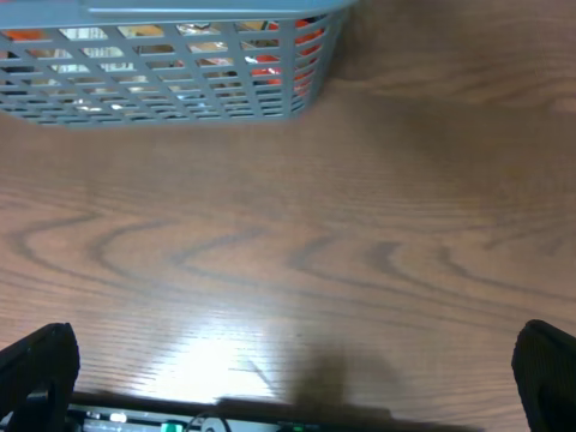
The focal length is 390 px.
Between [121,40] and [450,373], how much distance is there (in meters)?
0.447

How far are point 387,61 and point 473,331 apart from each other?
33.9cm

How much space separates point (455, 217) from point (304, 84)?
0.779 ft

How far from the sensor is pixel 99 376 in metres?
0.450

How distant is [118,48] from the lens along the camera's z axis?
279 mm

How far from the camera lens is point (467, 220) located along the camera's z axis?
1.477 ft

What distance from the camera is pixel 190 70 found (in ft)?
0.994

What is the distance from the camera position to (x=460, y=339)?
0.434 meters

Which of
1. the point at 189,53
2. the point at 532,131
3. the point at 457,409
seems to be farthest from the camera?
the point at 532,131

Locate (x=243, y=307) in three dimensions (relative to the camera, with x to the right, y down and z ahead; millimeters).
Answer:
(-51, 106, 451)

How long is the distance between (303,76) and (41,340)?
0.990 feet

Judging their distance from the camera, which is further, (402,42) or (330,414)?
(402,42)

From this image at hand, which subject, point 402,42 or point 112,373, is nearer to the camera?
point 112,373

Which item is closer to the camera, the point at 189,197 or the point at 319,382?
the point at 319,382

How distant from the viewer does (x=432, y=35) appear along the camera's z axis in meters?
0.482

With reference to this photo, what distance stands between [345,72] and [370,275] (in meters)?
0.250

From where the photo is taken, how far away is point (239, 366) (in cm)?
44.3

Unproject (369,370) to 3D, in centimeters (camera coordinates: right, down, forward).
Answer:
(9.2, 17.3, 43.5)

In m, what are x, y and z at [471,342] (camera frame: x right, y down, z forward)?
(0.208, 0.143, 0.433)

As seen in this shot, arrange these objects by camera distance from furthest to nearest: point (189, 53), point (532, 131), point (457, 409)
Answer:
1. point (532, 131)
2. point (457, 409)
3. point (189, 53)

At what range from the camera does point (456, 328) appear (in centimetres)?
43.5

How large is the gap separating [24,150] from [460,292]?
0.552 metres

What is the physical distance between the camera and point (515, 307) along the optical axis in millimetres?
435
